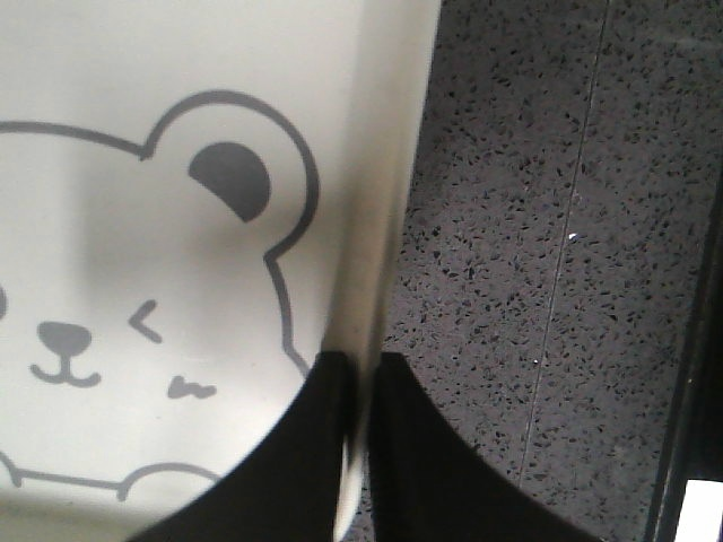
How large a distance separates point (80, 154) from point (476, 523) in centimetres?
10.8

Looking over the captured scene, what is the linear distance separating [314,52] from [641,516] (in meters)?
0.22

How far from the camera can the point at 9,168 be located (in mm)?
123

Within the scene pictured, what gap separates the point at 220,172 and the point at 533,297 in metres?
0.12

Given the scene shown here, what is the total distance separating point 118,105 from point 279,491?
9.0 cm

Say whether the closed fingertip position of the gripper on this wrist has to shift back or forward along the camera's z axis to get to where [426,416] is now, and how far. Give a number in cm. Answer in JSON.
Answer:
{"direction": "back", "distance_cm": 3.0}

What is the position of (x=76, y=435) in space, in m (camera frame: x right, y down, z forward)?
(-0.070, 0.045, 0.138)

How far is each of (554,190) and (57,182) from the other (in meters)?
0.15

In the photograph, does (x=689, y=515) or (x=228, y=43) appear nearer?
(x=228, y=43)

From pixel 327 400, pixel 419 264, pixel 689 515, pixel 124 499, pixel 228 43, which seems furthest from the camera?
pixel 689 515

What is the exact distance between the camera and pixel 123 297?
130 mm

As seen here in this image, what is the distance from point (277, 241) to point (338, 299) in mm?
19

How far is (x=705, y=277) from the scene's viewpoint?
213 millimetres

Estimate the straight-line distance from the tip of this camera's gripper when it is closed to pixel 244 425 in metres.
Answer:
0.04

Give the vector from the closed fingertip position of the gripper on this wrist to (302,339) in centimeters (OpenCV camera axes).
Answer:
(-1.5, -0.9, 1.1)

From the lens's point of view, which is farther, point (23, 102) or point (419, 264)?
point (419, 264)

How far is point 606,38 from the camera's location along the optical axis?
183 mm

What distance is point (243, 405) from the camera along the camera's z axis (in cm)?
13.5

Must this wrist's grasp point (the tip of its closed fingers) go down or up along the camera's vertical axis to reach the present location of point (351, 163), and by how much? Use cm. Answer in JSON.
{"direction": "up", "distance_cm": 5.0}

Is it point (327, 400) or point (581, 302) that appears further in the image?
point (581, 302)

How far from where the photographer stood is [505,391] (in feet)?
0.72

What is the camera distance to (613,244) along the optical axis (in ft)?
0.64

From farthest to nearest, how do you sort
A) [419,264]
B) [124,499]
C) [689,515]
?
[689,515] > [419,264] > [124,499]

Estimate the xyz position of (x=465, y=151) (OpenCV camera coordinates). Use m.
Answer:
(0.034, -0.034, 0.190)

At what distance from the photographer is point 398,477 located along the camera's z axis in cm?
7.3

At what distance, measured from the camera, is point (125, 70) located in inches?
4.66

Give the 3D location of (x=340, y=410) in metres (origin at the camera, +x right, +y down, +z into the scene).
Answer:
(-0.004, 0.027, 0.094)
